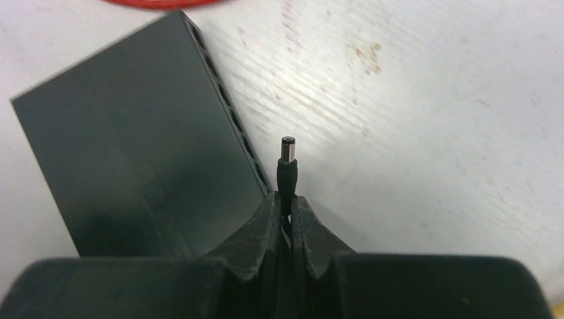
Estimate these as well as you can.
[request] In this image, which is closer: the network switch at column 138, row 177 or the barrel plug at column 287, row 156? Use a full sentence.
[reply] In the depth comparison of the network switch at column 138, row 177 and the barrel plug at column 287, row 156, the closer one is the barrel plug.
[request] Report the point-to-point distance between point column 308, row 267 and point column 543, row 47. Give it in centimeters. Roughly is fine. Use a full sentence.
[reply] Point column 543, row 47 lies at a distance from point column 308, row 267 of about 17 cm.
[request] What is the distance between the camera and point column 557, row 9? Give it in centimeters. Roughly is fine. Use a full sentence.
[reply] From the lens, point column 557, row 9 is about 16 cm away.
